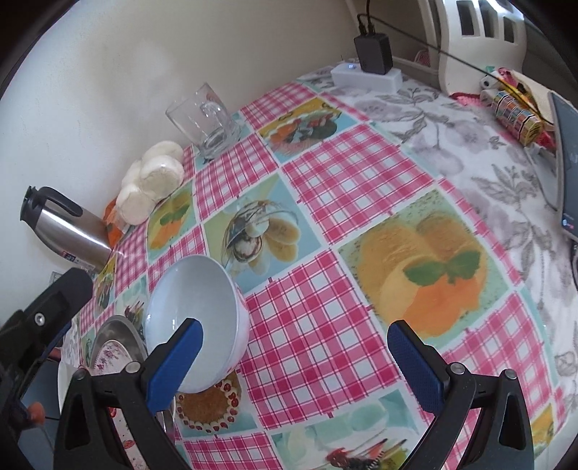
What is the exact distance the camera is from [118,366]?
0.203 m

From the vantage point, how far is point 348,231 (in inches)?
7.48

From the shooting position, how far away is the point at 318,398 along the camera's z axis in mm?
146

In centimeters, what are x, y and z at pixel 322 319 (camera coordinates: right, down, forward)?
(2.4, 5.1, 17.1)

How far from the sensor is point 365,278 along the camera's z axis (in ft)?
0.557

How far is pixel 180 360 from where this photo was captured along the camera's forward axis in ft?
0.265

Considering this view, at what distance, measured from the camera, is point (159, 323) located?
0.178m

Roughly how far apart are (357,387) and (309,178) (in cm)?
20.5

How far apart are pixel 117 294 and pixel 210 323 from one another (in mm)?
275

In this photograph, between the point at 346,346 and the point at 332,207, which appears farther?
the point at 332,207

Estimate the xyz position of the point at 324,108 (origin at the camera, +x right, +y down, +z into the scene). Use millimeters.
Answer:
(47, -216, 275)

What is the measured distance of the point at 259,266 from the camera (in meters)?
0.212

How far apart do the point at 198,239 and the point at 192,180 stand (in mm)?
133

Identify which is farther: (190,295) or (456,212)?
(190,295)

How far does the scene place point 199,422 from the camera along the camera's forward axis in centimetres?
16.9

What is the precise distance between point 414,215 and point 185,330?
189 mm
